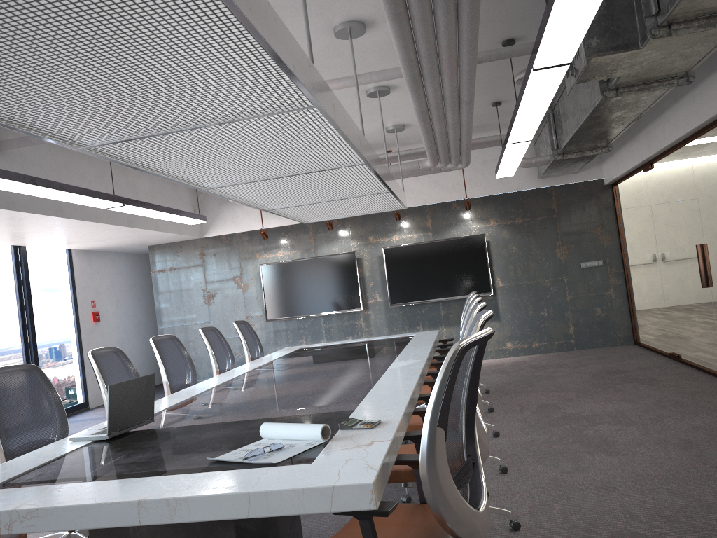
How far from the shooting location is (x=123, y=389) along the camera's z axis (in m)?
3.29

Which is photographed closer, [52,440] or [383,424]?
[383,424]

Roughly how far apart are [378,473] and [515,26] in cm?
429

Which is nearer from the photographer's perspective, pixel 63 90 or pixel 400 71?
pixel 63 90

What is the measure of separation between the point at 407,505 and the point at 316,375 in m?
2.24

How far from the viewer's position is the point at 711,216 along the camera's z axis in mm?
5973

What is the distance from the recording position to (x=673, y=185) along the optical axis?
6857 mm

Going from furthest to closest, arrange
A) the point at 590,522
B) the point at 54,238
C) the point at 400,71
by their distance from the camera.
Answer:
1. the point at 54,238
2. the point at 400,71
3. the point at 590,522

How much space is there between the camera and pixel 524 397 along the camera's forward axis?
654cm

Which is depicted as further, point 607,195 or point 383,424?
point 607,195

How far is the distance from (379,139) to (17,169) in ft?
14.5

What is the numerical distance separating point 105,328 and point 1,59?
911cm

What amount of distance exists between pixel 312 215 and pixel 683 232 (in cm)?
419

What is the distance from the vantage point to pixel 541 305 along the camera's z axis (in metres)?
9.55

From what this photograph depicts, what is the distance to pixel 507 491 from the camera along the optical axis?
3834 millimetres

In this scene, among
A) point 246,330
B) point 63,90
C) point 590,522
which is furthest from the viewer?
point 246,330

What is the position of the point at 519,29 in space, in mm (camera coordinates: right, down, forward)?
(1352, -2018, 5225)

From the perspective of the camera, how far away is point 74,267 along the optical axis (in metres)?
9.96

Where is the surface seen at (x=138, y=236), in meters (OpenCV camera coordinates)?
(-3.27, -0.48, 9.22)

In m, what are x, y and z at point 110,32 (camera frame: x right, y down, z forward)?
(-0.83, -0.79, 2.08)

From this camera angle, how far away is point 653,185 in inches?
297

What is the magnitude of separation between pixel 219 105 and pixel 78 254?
26.7ft

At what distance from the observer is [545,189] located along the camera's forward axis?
9562 mm
